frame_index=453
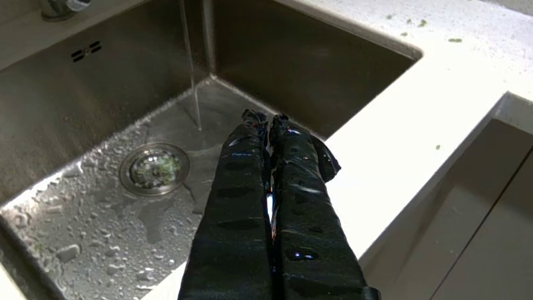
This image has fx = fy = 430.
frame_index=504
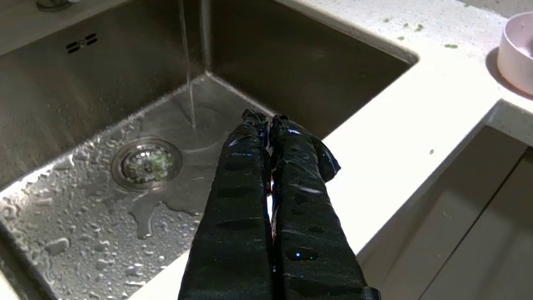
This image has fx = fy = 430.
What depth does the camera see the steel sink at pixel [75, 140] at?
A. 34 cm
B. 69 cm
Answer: B
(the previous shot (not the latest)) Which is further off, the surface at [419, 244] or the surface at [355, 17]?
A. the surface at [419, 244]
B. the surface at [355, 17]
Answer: A
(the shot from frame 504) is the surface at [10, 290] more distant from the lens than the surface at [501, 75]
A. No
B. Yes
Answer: A
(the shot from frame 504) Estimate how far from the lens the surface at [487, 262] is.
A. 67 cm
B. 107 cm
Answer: A
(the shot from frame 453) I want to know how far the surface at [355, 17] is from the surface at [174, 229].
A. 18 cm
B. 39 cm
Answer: B
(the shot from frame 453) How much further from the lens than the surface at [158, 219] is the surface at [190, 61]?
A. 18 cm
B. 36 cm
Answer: A
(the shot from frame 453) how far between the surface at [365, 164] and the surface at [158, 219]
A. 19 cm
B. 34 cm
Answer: B
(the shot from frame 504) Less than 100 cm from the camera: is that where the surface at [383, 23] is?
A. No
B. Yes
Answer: B
